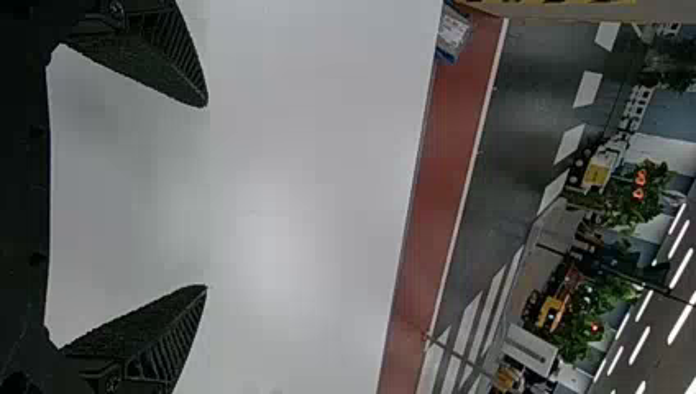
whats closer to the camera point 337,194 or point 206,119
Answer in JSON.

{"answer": "point 206,119"}

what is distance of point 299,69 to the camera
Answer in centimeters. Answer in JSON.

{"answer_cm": 26.7}

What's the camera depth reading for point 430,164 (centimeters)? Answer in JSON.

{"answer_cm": 237.8}

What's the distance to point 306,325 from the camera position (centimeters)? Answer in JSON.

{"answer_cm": 38.5}

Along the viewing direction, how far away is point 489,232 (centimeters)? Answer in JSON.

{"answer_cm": 400.3}

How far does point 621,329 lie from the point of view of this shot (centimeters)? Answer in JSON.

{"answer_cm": 950.3}

